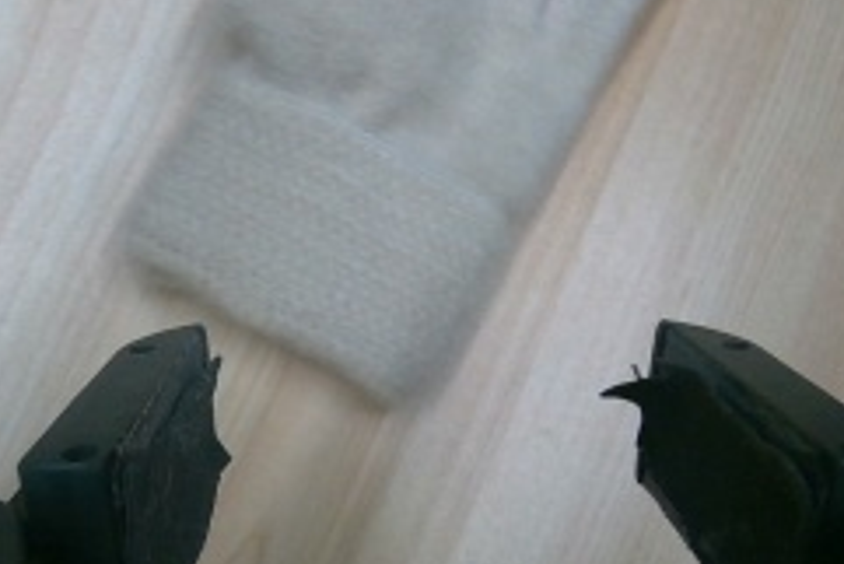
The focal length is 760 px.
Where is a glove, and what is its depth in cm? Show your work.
Position in the image: (348, 180)
Edges: (223, 25), (540, 197)
Apparent span = √((540 − 223)² + (197 − 25)²) = 361 px
Physical span ≈ 8.3 cm
Distance = focal length × physical span ÷ apparent span = 760 × 8.3 ÷ 361 = 17.5 cm
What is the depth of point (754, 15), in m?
0.207
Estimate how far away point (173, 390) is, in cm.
8.8
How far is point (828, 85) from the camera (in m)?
0.208
